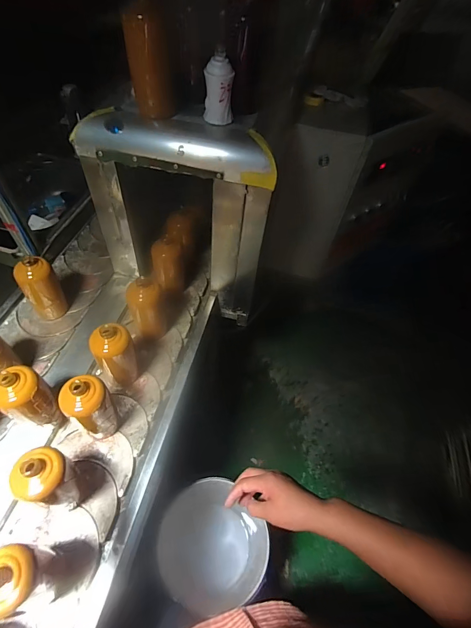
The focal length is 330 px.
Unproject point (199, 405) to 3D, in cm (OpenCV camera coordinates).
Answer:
(-17.4, 43.5, 157.3)

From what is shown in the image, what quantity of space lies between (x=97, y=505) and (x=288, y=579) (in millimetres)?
846

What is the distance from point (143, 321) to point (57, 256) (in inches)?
17.30

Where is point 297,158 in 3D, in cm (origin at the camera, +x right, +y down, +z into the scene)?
(16.9, -42.5, 89.8)

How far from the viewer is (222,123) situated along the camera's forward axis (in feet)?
2.175

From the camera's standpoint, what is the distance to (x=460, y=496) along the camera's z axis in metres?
1.250

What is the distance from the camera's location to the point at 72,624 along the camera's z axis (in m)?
0.532

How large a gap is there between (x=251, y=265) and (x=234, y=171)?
0.853 feet

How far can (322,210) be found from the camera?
1.027m

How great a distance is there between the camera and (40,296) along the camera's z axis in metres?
0.830

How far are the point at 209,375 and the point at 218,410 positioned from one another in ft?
0.564

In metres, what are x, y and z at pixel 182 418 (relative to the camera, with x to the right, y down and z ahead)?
(-0.246, 0.492, 1.542)

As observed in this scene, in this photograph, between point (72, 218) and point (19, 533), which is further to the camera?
point (72, 218)

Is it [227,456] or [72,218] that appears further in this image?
[227,456]

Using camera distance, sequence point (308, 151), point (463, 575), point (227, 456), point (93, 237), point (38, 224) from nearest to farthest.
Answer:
point (463, 575), point (308, 151), point (93, 237), point (38, 224), point (227, 456)

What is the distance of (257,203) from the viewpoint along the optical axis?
702 mm

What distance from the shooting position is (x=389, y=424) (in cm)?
157.8

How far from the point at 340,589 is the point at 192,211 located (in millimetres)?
1343

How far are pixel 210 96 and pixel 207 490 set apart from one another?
117.8 centimetres

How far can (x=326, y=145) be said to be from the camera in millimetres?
846

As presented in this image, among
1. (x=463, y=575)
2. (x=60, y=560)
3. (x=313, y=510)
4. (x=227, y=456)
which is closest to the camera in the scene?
(x=463, y=575)

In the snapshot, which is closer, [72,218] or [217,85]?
[217,85]

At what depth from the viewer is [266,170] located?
24.78 inches
